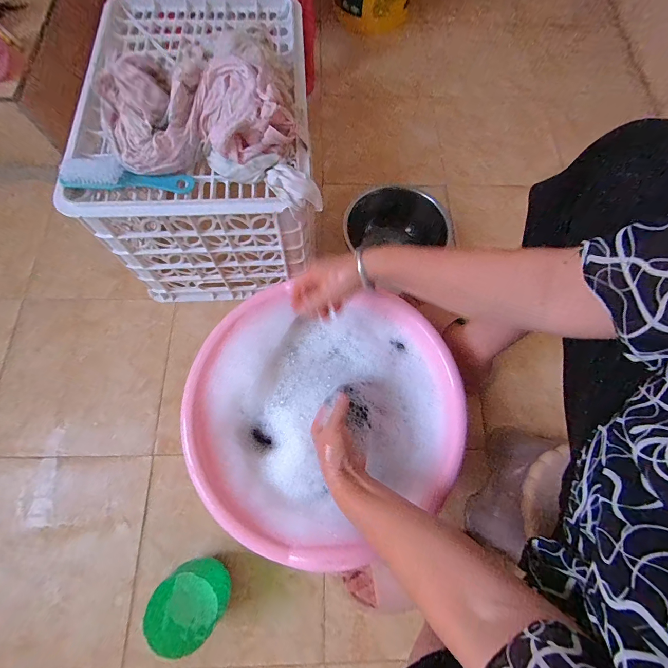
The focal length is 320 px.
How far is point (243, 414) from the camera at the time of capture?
481mm

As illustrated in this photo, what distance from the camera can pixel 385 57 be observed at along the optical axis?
0.989m

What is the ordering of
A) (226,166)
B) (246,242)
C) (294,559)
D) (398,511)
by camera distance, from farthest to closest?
(246,242) > (226,166) > (294,559) > (398,511)

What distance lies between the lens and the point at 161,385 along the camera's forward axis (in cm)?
62.3

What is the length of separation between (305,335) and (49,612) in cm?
57.2

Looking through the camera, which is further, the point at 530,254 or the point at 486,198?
the point at 486,198

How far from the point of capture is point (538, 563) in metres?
0.297

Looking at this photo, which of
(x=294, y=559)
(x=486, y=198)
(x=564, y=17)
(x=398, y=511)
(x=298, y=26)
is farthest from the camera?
(x=564, y=17)

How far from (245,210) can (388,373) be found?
313 mm

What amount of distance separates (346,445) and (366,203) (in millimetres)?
511

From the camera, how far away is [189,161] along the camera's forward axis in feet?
1.459

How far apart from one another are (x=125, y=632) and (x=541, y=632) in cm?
58.8

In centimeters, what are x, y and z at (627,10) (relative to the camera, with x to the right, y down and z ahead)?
(87.8, -96.9, 96.4)

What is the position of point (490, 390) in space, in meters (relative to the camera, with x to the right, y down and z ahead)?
(0.317, 0.115, 0.651)

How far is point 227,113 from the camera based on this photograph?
0.406m

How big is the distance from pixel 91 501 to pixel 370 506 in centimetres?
49.0

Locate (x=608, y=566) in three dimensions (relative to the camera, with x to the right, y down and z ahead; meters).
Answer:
(0.168, 0.142, 0.197)

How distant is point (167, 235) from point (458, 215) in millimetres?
636

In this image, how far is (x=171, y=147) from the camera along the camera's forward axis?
1.356 feet

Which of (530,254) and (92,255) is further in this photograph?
(92,255)

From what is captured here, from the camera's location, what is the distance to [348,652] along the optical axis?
0.485 meters

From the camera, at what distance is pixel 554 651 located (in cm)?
19.6

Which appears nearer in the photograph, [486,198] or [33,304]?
[33,304]
